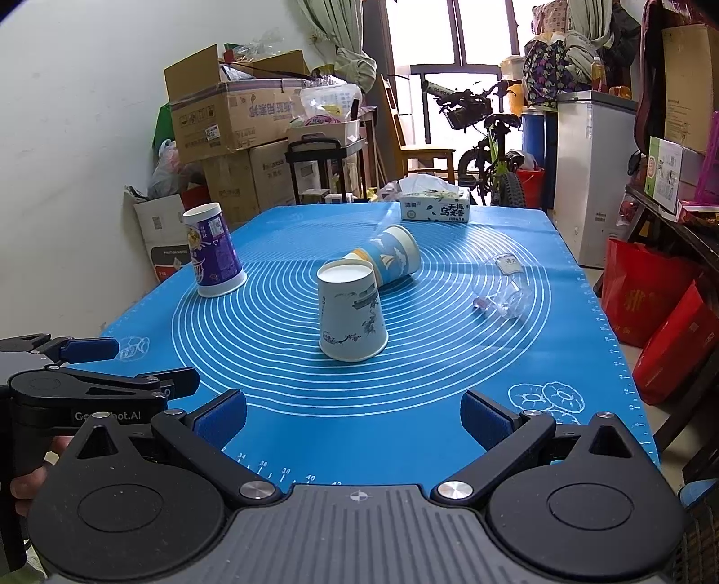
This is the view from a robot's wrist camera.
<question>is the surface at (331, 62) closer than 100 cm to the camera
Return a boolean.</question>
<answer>False</answer>
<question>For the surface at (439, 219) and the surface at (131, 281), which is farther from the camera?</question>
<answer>The surface at (131, 281)</answer>
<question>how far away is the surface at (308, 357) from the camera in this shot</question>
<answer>32.7 cm</answer>
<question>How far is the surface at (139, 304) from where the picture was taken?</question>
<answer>47.0 cm</answer>
